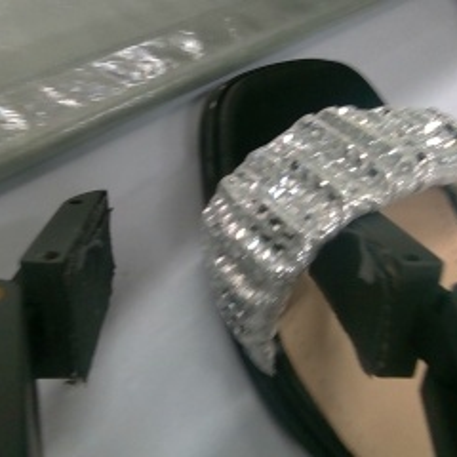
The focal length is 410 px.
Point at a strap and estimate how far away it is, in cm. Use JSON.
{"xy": [343, 179], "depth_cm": 8.9}
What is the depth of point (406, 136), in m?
0.094
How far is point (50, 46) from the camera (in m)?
0.142
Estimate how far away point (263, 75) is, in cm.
14.5
